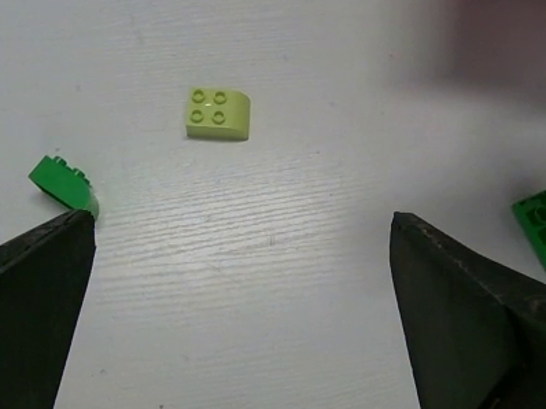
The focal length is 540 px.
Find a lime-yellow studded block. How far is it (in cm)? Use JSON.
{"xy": [218, 113], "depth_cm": 40.0}
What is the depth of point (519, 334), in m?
0.074
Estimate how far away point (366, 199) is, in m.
0.407
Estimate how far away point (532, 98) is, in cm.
45.0
